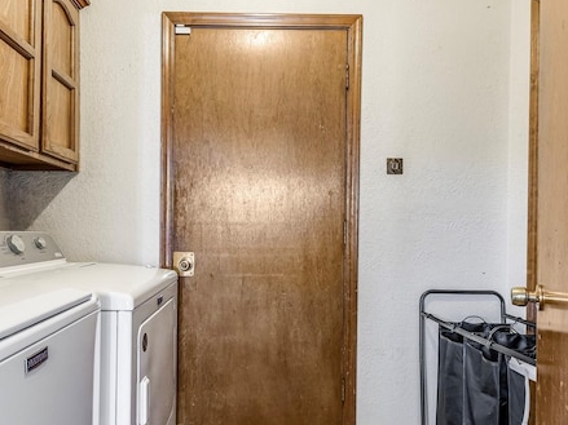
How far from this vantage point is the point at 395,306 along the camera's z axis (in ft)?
6.91

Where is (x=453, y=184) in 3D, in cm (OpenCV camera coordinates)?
(77, -13, 214)

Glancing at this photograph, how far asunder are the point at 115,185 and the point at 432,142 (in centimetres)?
147

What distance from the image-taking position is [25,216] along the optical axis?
2006 millimetres

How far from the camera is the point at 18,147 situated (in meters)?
1.50

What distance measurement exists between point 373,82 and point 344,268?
0.86 m

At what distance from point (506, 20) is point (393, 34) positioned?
1.69 feet

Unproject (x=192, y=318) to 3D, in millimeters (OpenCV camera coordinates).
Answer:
(-421, 485, 2012)

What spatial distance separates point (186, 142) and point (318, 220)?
698 mm

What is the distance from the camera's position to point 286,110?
2070 millimetres

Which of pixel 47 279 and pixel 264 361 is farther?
pixel 264 361

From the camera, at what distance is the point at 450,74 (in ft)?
7.06

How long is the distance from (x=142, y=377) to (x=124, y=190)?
1.00 metres

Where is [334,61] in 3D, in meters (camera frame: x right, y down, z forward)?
(0.22, -0.68, 2.10)

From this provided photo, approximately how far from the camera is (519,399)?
143cm

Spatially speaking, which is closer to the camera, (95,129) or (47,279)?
(47,279)

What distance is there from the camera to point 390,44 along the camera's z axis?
2.13m

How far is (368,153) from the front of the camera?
82.7 inches

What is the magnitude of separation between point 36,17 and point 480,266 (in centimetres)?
209

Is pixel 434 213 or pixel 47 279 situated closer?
pixel 47 279

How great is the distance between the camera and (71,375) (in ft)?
3.04
